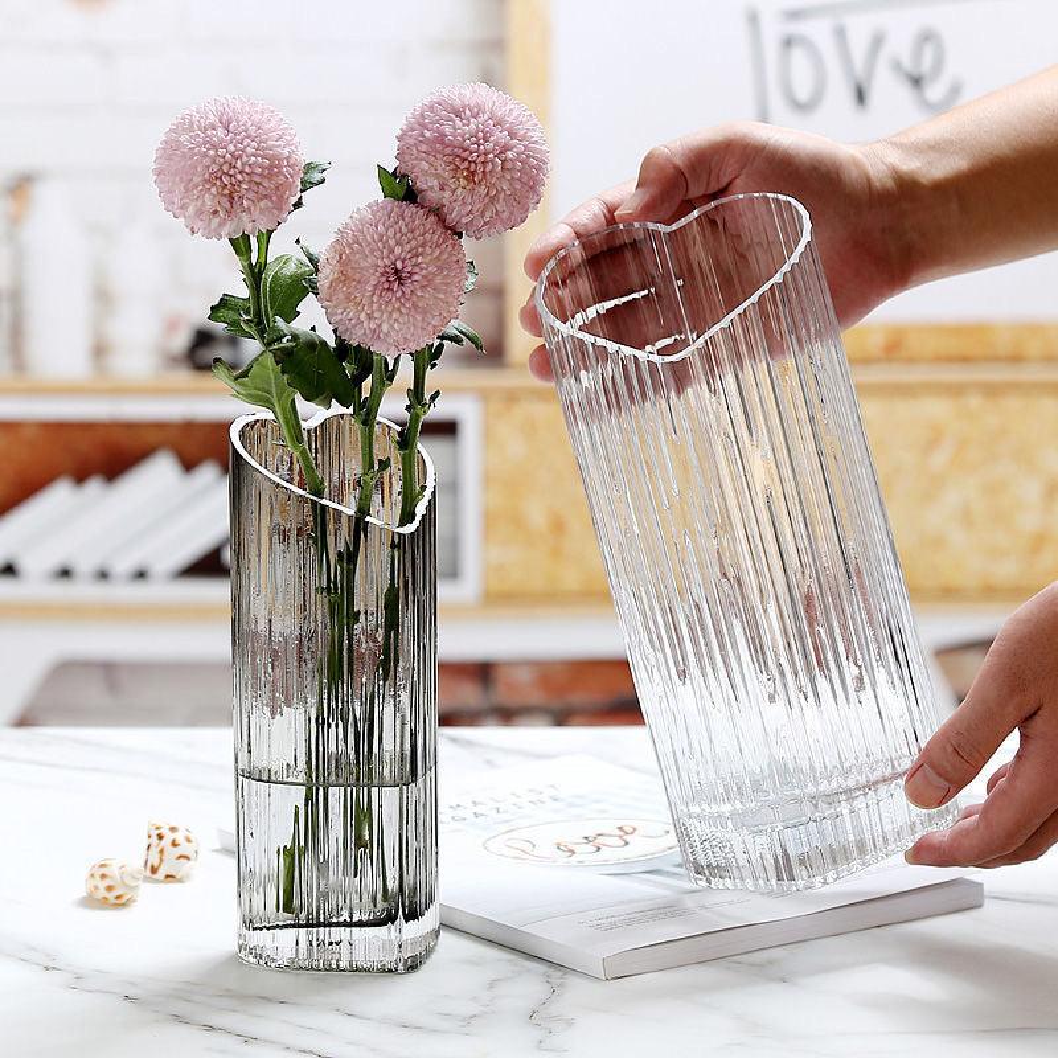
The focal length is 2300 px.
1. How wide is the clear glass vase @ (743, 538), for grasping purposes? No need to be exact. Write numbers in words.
Ninety millimetres
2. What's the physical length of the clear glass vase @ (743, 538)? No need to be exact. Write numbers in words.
Two hundred twenty millimetres
